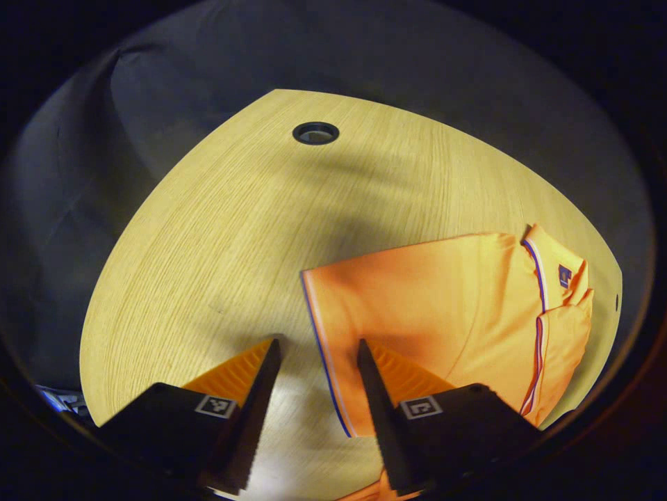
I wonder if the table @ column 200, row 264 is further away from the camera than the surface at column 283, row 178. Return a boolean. false
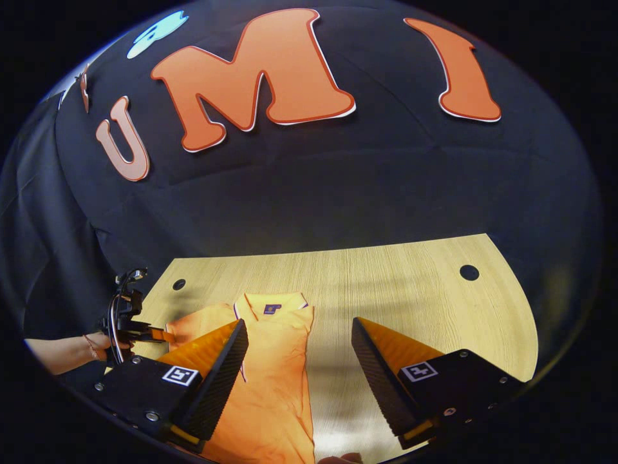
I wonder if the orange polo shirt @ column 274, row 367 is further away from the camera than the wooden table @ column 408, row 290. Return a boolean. false
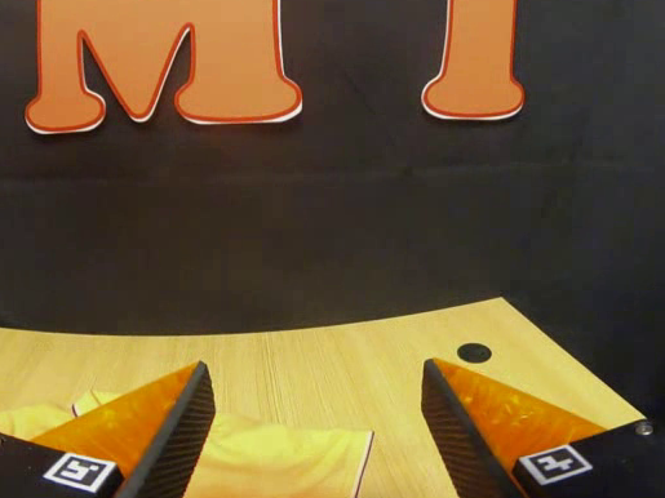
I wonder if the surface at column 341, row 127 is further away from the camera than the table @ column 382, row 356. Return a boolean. false
